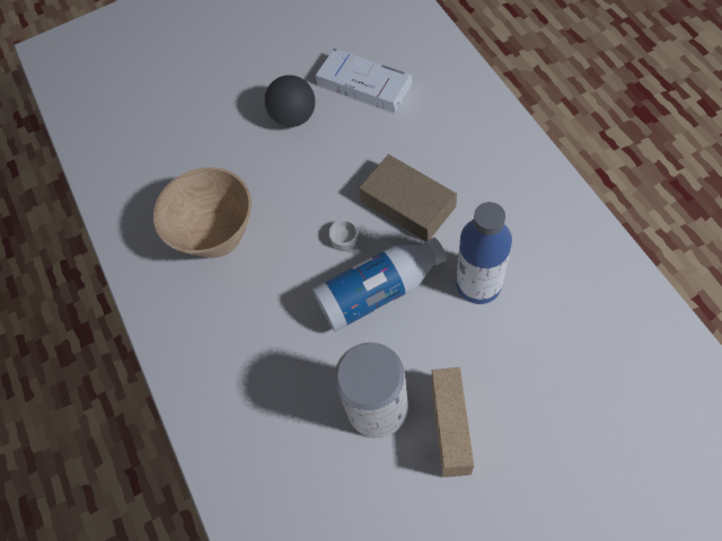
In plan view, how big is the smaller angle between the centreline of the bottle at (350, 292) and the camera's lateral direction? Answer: 28 degrees.
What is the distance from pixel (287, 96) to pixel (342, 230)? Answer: 18.6 centimetres.
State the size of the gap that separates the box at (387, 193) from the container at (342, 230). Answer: 3.5 centimetres.
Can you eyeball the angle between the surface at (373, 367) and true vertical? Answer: 90 degrees.
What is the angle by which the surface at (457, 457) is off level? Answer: 0 degrees.
